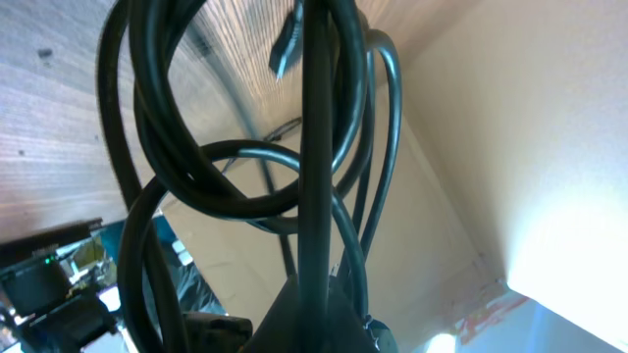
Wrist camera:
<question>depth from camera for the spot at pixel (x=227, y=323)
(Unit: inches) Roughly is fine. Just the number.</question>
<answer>8</answer>
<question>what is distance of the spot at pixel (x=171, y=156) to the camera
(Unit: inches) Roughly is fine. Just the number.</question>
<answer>4</answer>
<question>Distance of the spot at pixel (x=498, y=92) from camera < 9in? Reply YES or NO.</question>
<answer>NO</answer>
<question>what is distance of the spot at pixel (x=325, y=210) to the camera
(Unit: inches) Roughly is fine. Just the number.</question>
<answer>3</answer>
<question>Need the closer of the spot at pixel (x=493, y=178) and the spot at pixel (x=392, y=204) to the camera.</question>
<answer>spot at pixel (x=493, y=178)</answer>
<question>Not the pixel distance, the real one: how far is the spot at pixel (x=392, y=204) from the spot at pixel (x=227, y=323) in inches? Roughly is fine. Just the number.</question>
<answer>32</answer>
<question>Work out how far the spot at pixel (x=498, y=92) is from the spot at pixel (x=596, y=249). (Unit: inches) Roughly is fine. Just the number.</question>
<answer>14</answer>
